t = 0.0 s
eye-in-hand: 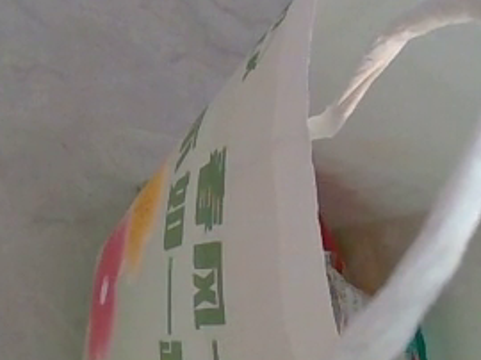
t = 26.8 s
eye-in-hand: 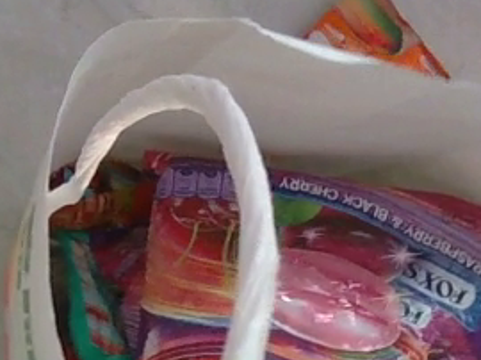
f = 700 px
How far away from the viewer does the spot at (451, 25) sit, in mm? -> It's about 618 mm away.
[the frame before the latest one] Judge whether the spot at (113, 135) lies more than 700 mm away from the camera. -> Nope
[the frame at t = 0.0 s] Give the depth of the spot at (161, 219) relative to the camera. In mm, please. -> Roughly 197 mm.
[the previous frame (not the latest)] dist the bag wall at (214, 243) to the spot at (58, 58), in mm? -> The distance is about 257 mm.
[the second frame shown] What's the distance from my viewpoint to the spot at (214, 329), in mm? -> I'd estimate 221 mm.
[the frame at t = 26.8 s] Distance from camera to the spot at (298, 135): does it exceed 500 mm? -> Nope
